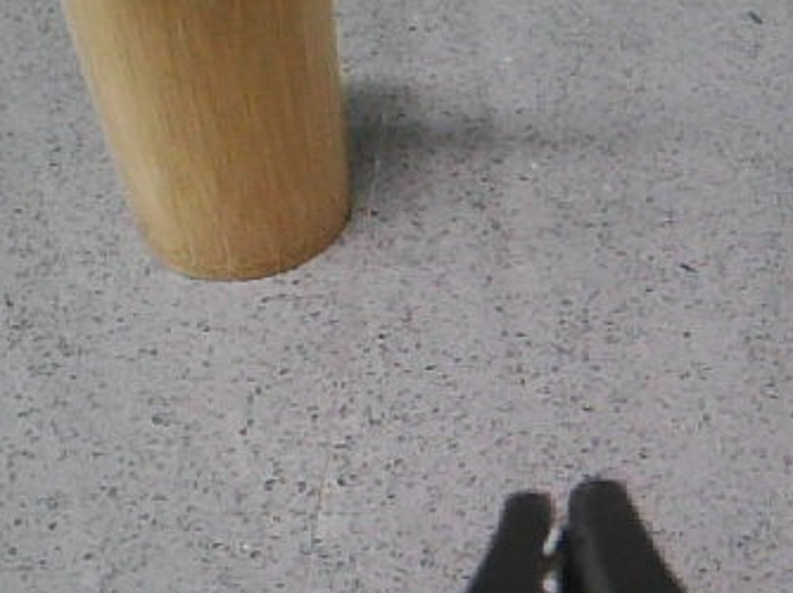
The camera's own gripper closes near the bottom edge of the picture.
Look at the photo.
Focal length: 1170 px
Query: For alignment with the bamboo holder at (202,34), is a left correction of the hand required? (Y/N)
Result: Y
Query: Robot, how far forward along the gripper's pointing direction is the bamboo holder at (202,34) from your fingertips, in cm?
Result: Approximately 24.4 cm.
